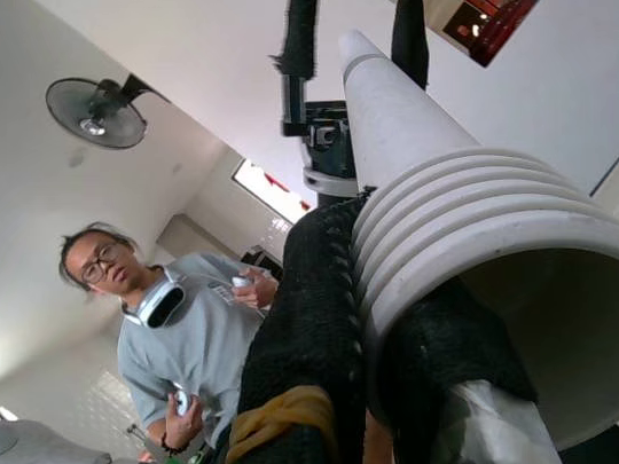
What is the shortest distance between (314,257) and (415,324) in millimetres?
18

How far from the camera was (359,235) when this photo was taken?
76 millimetres

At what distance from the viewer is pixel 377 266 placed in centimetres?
6.8

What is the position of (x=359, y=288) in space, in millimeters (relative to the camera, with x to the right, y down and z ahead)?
(7, 8, 67)

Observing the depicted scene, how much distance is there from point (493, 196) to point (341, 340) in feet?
0.095

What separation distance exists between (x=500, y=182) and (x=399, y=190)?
0.052ft

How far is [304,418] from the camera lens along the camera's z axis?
0.065 metres

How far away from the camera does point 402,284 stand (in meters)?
0.062

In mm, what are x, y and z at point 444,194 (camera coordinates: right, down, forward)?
(20, -5, 68)

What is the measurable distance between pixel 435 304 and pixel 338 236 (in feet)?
0.068

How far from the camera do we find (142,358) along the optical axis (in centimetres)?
121.6

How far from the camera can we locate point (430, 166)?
2.96 inches

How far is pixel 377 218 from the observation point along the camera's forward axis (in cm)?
7.5

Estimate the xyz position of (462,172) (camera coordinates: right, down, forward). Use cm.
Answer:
(2.3, -0.9, 7.0)

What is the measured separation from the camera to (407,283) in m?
0.061

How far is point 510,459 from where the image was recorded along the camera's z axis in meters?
0.065
